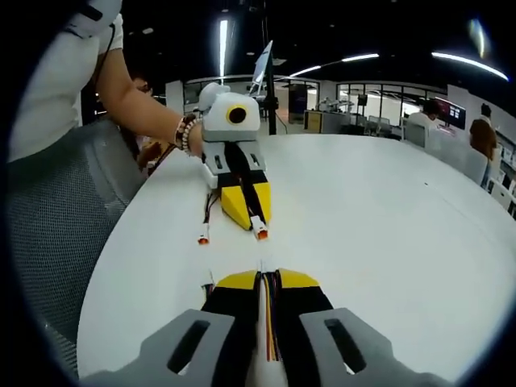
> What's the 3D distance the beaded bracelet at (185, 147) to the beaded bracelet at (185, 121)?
4.8 cm
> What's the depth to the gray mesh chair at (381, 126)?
419.1 cm
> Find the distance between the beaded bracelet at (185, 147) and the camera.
25.9 cm
